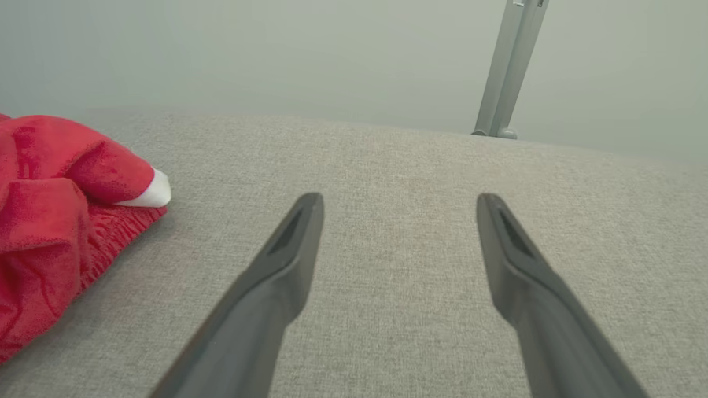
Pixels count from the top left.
- Between pixel x=377, y=141 and pixel x=136, y=352, how far is it in m?
- ~0.259 metres
- Pixel x=622, y=222 from pixel x=355, y=29, distance in m?
- ~0.514 metres
- Work out how much farther pixel x=377, y=141 lies from the camera than pixel x=622, y=222 does. Measure in m.
- ~0.091 metres
